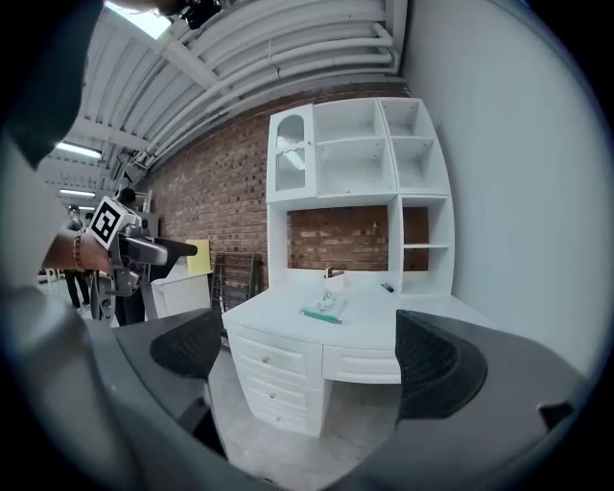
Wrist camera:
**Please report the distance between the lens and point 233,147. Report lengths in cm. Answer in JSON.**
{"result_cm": 128.6}

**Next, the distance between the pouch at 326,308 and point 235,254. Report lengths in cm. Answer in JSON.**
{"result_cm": 106.1}

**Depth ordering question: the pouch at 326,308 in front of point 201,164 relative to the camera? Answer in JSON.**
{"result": true}

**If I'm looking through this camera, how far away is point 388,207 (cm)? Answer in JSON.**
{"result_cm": 81.8}

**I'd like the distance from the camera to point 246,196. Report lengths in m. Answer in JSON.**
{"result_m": 1.238}

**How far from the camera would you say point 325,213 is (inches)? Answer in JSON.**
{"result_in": 41.0}

